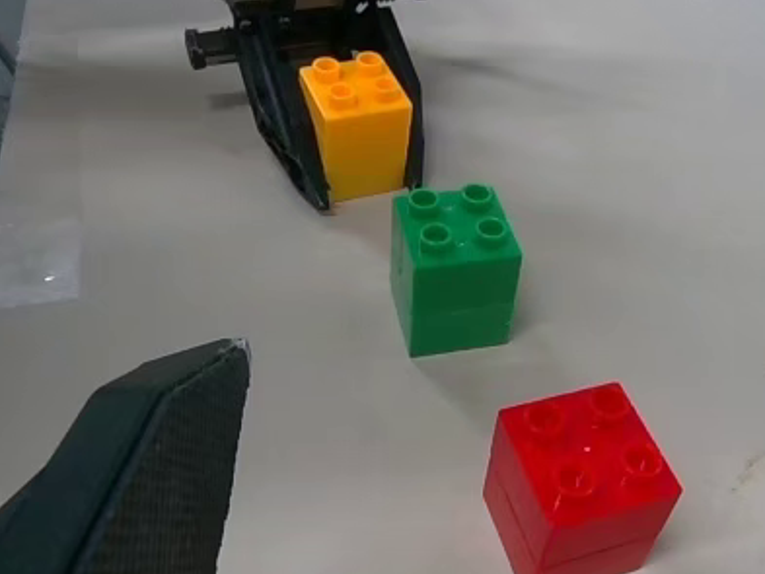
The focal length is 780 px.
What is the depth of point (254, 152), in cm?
28.6
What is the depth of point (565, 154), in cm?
29.6
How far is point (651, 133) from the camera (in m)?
0.31
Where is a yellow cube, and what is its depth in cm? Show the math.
Position in the image: (359, 104)
Edge pixels: (347, 60), (382, 192)
Size in the image = sqrt((382 - 347)^2 + (192 - 60)^2) = 137 px
Physical size: about 4.6 cm
Distance from the camera = focal length * physical size / size in the image = 780 * 4.6 / 137 = 26.2 cm
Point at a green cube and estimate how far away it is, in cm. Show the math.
Position in the image: (454, 244)
Edge pixels: (448, 192), (464, 347)
Size in the image = sqrt((464 - 448)^2 + (347 - 192)^2) = 156 px
Physical size: about 4.4 cm
Distance from the camera = focal length * physical size / size in the image = 780 * 4.4 / 156 = 22.0 cm
